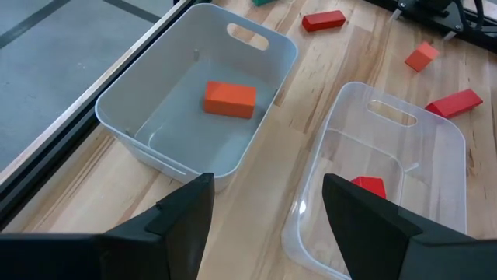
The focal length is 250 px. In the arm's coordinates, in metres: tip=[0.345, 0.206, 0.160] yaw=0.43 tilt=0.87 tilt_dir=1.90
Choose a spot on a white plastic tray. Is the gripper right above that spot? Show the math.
White plastic tray: pixel (155, 117)
Where the gripper would land: (239, 243)
Gap right in the picture ≈ -0.109 m
Gap up in the picture ≈ 0.142 m
Picture right, in the arm's axes = (cos(yaw), sin(yaw)) = (cos(0.43), sin(0.43)) = (0.909, 0.417)
Picture up, in the arm's axes = (-sin(yaw), cos(yaw)) = (-0.417, 0.909)
Move = gap right · picture right + gap up · picture up = -0.109 · (0.909, 0.417) + 0.142 · (-0.417, 0.909) = (-0.158, 0.084) m
Target = tip + move = (0.345, 0.206) + (-0.158, 0.084) = (0.187, 0.290) m
Length of the move = √((-0.158)² + 0.084²) = 0.179 m
Lined up (within 0.02 m)? 0.179 ≥ 0.02, so no
